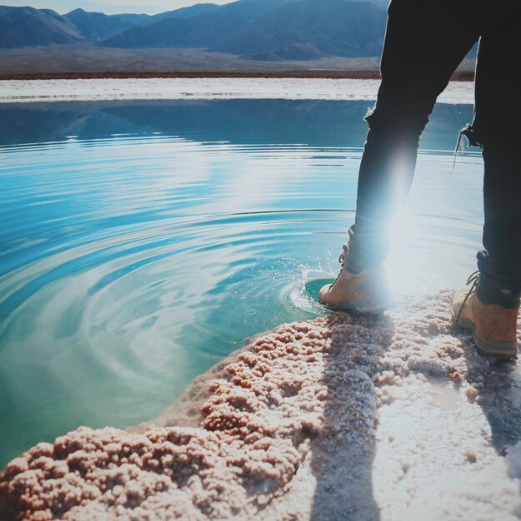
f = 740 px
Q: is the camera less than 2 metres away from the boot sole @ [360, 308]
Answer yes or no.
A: no
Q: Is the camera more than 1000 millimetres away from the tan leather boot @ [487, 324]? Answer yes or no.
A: yes
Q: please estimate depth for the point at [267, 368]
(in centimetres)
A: 218.3 centimetres
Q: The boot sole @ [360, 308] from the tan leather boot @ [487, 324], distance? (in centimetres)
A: 42.5 centimetres
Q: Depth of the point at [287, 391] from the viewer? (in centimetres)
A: 207.6 centimetres
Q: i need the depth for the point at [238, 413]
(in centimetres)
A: 198.0 centimetres
